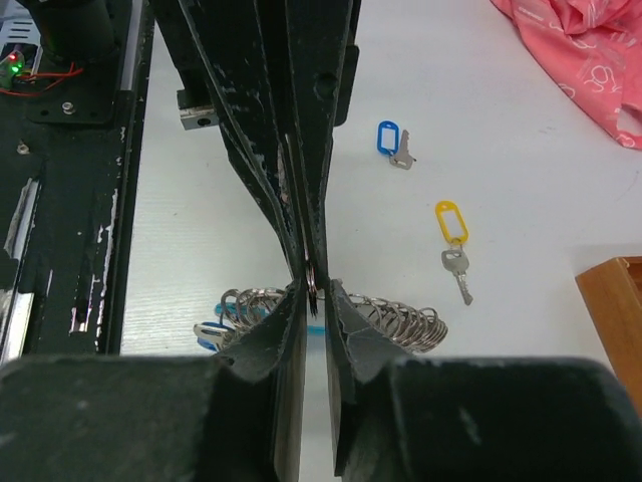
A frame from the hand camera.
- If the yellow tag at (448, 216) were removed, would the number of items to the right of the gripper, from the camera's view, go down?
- Yes
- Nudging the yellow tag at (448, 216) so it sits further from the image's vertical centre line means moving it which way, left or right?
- Right
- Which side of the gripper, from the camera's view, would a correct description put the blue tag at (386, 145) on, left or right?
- Right
